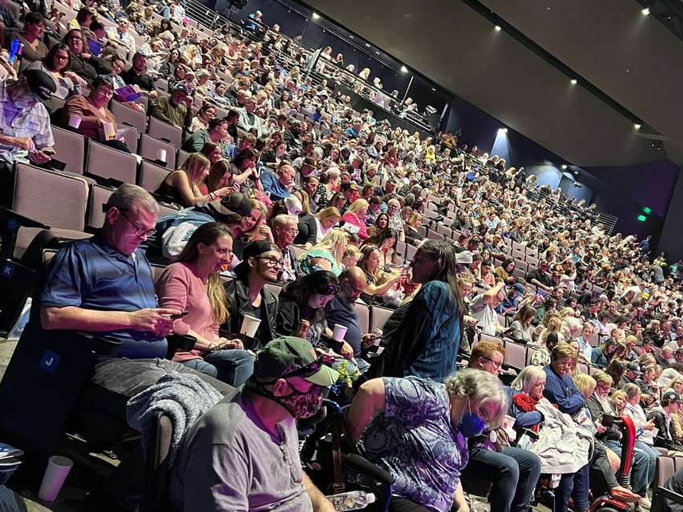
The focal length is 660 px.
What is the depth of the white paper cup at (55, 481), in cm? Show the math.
Endpoints: (62, 456), (47, 502)
Physical size ≈ 18.1 cm
Apparent size = sqrt((62 - 47)^2 + (502 - 456)^2) = 48 px
Depth = focal length * physical size / apparent size = 660 * 18.1 / 48 = 248.9 cm
